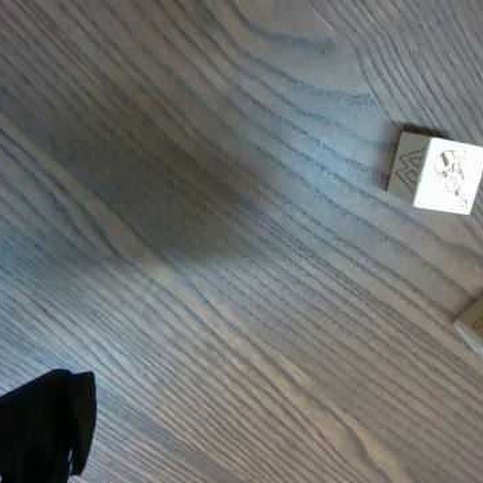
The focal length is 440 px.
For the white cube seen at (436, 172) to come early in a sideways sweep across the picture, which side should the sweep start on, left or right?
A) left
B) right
B) right

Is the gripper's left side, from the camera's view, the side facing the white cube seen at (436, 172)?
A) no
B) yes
A) no

